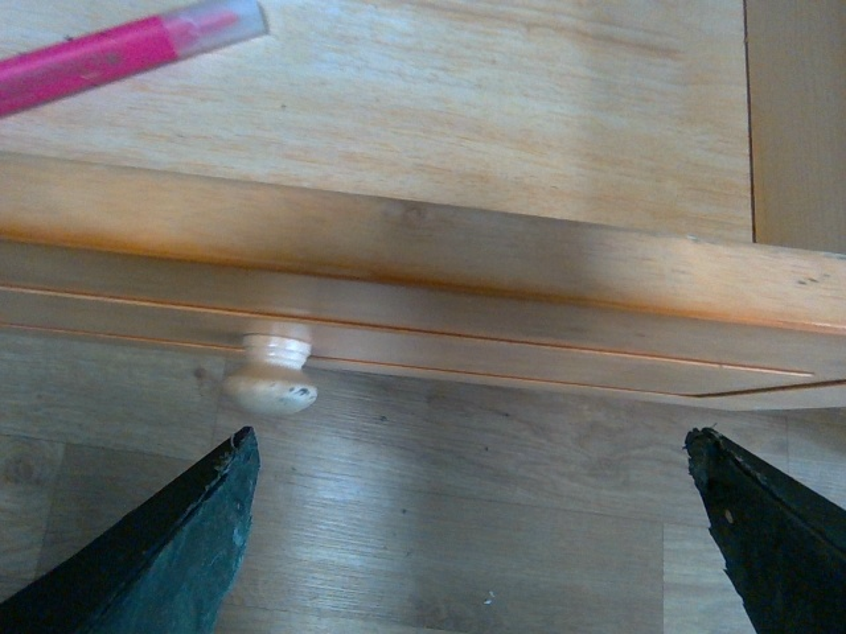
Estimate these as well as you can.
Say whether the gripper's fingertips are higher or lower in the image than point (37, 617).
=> In the image, the gripper's fingertips appear higher than point (37, 617).
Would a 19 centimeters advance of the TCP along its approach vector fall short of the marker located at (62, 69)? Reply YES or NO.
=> NO
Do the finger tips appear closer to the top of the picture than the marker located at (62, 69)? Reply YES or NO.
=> NO.
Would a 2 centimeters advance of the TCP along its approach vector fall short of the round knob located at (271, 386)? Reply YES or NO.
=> YES
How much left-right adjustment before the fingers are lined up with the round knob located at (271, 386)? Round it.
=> Probably 5 centimeters left.
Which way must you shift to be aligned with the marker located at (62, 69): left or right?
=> Left, no doubt.
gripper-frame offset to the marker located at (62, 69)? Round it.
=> Go 13 centimeters left, 6 centimeters up and 12 centimeters forward.
